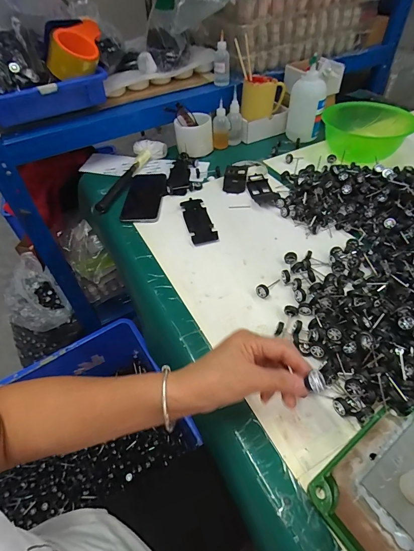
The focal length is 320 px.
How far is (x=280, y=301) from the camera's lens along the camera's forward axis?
471mm

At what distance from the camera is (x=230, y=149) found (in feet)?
2.56

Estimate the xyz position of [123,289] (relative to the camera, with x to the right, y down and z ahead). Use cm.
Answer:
(-28.1, 4.8, 106.0)

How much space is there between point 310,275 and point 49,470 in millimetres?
952

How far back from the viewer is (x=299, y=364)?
30.5 centimetres

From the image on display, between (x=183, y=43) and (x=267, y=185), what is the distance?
451 mm

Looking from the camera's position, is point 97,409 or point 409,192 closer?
point 97,409

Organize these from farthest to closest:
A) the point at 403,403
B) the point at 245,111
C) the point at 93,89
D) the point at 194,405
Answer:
the point at 245,111, the point at 93,89, the point at 403,403, the point at 194,405

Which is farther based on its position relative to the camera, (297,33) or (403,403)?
(297,33)

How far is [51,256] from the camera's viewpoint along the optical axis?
88.4 centimetres

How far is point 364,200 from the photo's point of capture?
0.58 metres

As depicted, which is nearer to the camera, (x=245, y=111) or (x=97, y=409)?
(x=97, y=409)

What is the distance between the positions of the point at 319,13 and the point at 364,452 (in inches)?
38.95

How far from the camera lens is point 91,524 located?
0.39 metres

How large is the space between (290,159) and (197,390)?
60.6 centimetres

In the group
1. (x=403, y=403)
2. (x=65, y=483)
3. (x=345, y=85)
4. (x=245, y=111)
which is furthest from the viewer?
(x=345, y=85)

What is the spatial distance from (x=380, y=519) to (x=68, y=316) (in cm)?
106.9

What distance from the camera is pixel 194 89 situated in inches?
31.15

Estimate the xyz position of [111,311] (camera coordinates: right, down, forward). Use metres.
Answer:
(-0.340, 0.130, 1.127)

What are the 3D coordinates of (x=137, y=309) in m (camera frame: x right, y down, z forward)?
(-0.249, 0.122, 1.139)

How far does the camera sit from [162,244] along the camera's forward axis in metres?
0.57

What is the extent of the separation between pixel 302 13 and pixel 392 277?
741 mm

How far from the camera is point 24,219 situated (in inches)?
30.19
